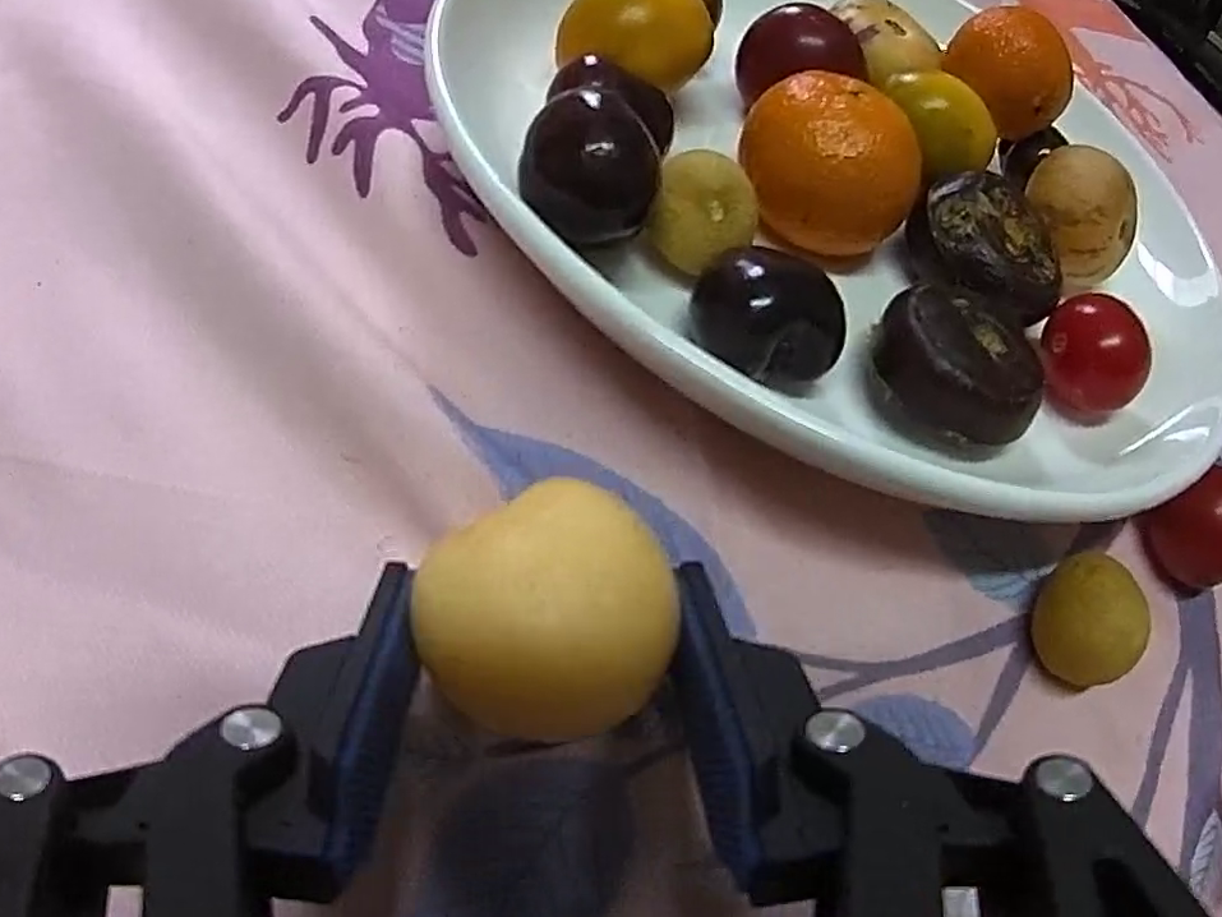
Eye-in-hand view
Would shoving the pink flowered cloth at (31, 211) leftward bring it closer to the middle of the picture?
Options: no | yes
no

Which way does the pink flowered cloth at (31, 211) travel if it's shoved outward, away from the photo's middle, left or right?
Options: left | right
left

